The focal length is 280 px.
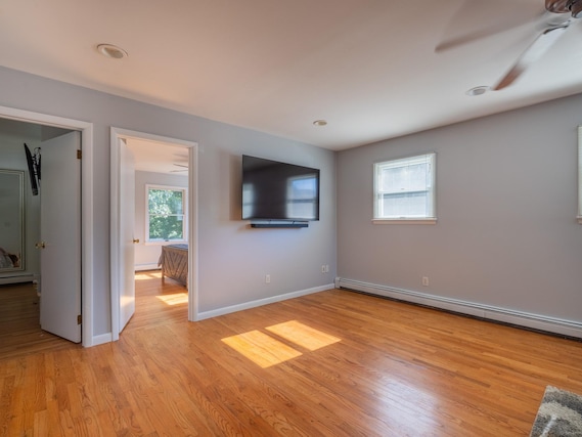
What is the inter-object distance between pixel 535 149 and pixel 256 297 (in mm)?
3855

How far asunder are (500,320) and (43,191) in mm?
5415

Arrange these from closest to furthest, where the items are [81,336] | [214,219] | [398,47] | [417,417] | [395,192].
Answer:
1. [417,417]
2. [398,47]
3. [81,336]
4. [214,219]
5. [395,192]

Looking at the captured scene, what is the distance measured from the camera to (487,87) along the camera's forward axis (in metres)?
2.78

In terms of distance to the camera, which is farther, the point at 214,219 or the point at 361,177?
the point at 361,177

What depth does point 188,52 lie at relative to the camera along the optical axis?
217cm

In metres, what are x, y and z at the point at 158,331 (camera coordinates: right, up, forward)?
(-1.49, -1.25, 3.13)

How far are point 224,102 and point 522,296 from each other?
4.03 meters

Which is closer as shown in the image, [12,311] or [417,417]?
[417,417]

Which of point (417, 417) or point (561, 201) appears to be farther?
point (561, 201)

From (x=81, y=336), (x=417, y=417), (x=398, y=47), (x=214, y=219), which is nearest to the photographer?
(x=417, y=417)

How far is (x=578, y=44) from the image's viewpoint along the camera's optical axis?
210 centimetres

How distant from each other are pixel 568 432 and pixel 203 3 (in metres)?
3.27

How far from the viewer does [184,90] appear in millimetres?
2803

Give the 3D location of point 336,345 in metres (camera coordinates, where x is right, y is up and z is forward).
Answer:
(0.44, -1.25, 2.80)

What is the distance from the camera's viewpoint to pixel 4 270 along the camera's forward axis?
5.17 metres

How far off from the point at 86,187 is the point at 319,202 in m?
3.29

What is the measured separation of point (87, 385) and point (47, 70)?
8.49ft

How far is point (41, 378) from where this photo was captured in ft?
7.06

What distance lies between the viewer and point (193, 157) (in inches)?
136

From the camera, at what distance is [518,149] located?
3.32 meters

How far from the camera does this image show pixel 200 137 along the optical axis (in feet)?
11.5

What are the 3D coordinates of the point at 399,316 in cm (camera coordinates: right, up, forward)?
(139, -126, 365)
